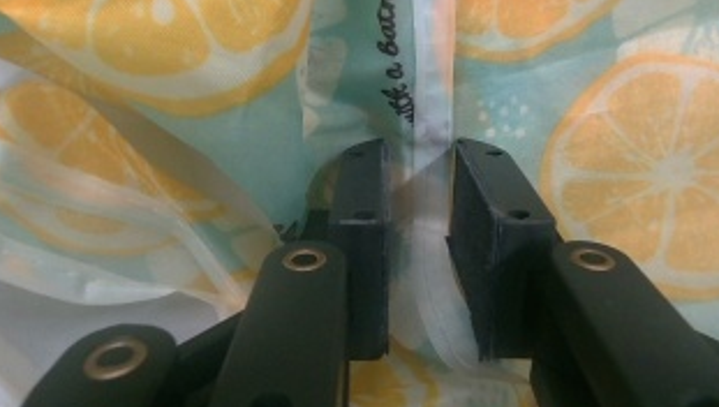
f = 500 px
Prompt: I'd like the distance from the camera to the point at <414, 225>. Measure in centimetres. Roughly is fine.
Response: 11cm

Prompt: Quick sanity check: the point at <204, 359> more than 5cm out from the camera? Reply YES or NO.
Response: YES

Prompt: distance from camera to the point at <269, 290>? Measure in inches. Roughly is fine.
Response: 3in

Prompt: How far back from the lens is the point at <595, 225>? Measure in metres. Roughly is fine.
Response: 0.12m

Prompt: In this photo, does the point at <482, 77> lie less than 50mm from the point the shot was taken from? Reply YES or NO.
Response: NO

